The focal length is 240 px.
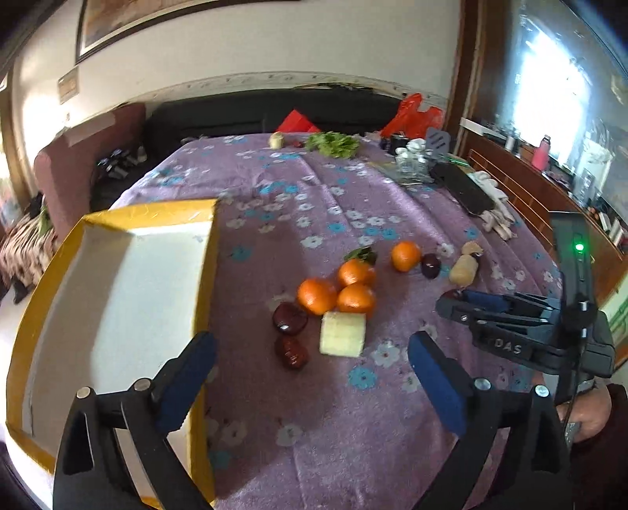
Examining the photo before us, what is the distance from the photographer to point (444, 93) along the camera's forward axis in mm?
1342

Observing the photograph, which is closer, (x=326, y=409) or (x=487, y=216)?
(x=326, y=409)

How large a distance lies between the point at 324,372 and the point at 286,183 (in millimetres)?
318

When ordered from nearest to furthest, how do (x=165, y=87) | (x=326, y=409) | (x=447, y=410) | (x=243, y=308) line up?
1. (x=447, y=410)
2. (x=326, y=409)
3. (x=243, y=308)
4. (x=165, y=87)

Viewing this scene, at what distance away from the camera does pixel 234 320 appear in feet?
0.674

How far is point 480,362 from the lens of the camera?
0.179 m

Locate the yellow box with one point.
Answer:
(50, 275)

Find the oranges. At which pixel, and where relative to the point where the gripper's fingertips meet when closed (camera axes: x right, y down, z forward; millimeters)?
[316,297], offset (4, -7, 70)

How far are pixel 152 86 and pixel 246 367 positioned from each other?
2.001 meters

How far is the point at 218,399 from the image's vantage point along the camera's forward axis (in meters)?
0.152

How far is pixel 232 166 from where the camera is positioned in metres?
0.457

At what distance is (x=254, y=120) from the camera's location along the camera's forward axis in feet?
4.111

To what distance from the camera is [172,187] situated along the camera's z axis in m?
0.378

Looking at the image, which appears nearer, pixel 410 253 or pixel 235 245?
pixel 410 253

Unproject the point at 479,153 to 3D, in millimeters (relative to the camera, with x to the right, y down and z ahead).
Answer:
(948, -631, 1026)

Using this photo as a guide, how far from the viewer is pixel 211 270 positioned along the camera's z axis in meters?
0.218

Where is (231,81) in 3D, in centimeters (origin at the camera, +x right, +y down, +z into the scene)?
(-55.3, -124.6, 122.6)

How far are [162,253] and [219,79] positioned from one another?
5.361 ft

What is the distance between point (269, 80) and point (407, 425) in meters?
1.801
